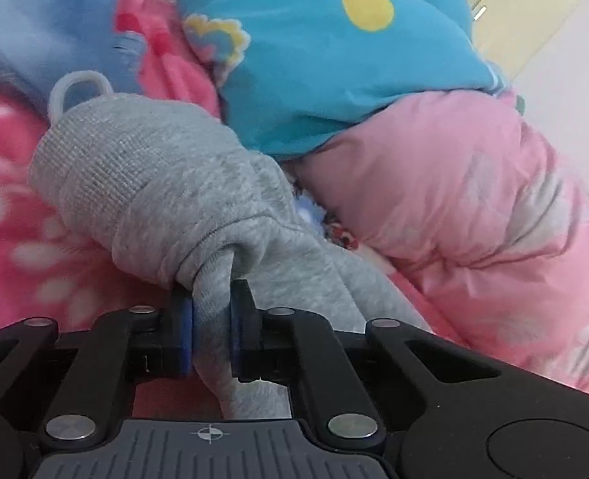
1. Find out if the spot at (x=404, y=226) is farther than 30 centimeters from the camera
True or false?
true
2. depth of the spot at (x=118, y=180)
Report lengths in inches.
5.1 inches
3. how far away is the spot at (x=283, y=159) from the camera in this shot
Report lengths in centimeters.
43.7 centimeters
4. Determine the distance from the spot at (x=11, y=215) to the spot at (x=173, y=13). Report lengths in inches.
17.3 inches
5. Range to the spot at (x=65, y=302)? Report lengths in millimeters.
174 millimeters
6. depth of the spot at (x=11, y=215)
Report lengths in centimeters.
17.4 centimeters
